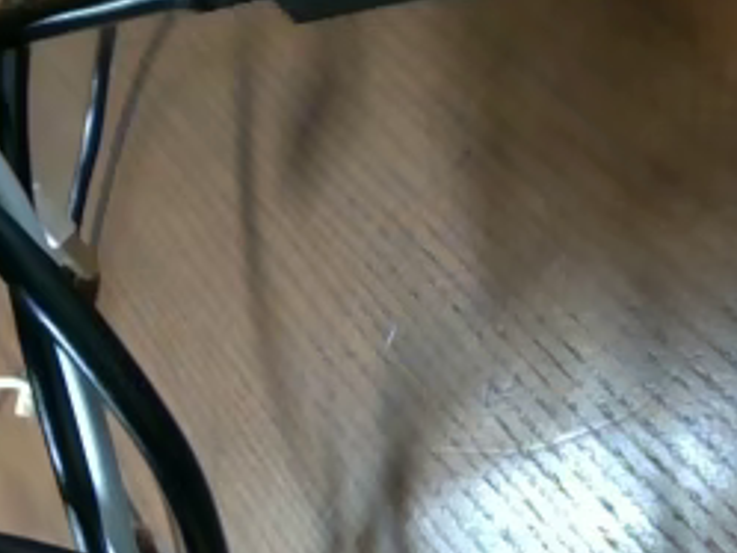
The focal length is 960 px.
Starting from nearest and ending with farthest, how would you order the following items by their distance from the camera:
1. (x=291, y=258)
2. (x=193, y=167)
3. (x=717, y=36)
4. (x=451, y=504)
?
(x=717, y=36) → (x=451, y=504) → (x=291, y=258) → (x=193, y=167)

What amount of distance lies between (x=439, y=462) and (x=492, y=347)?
25 mm

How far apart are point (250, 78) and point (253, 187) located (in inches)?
0.94

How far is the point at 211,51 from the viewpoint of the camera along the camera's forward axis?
222mm

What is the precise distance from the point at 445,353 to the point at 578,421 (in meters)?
0.029

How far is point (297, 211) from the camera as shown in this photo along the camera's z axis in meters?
0.203

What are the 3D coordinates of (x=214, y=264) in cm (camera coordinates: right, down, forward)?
(-3.6, -0.3, 22.2)

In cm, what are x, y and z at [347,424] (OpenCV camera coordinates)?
(-0.5, 3.0, 19.4)

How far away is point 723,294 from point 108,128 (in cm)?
16.6

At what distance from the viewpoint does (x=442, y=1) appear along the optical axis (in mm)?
178

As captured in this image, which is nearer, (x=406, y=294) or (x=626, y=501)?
(x=626, y=501)

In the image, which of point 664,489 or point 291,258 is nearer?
point 664,489

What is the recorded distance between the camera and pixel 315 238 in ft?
0.656

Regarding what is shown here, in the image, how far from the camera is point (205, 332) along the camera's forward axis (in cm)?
22.5

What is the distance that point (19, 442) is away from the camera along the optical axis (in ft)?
0.947

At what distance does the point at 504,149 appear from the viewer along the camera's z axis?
169mm

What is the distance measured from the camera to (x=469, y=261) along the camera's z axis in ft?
0.571

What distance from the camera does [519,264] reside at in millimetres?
167

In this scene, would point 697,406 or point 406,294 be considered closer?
point 697,406

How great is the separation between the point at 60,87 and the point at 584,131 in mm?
166

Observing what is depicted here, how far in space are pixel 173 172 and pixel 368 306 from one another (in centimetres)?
7.1

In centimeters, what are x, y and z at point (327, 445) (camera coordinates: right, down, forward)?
(-0.9, 3.5, 19.8)

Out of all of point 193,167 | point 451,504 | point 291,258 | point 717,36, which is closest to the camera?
point 717,36
